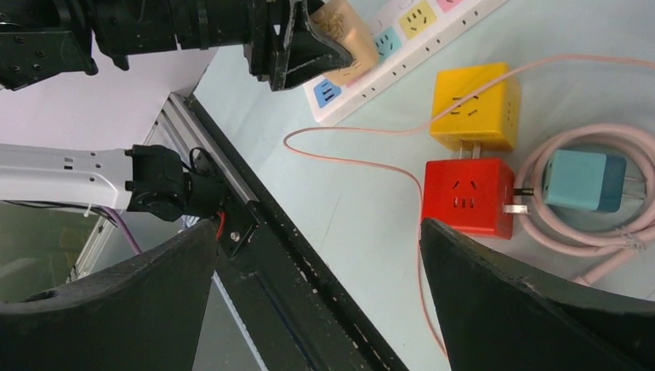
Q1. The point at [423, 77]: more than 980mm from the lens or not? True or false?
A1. False

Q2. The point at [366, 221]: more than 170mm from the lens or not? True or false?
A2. True

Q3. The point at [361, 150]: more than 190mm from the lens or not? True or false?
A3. True

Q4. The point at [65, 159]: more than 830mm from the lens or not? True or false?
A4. False

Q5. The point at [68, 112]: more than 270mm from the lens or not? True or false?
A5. True

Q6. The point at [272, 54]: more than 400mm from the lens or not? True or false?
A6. False

